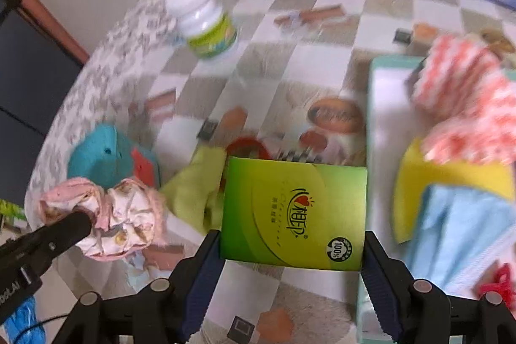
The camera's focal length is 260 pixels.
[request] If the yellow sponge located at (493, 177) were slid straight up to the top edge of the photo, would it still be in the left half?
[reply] no
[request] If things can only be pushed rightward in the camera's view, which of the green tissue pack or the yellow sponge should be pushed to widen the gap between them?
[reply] the yellow sponge
